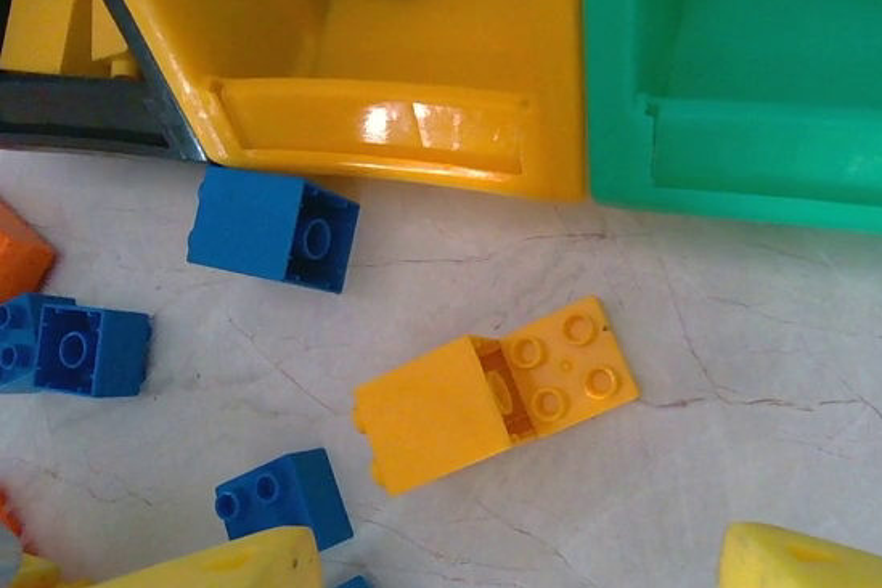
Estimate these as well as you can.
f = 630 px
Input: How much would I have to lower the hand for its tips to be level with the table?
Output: The tips are 3.7 inches up.
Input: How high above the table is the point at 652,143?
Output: It's 1.8 inches up.
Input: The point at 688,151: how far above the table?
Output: Its height is 1.7 inches.
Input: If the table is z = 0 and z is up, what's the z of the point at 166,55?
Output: Its height is 2.4 inches.
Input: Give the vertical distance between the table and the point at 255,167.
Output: Its height is 1.3 inches.
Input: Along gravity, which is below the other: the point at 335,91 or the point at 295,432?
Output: The point at 295,432 is lower.
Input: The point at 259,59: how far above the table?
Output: It's 1.3 inches up.
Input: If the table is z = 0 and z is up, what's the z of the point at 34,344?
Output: It's 0.8 inches up.
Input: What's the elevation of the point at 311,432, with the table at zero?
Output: Its height is 0.0 inches.
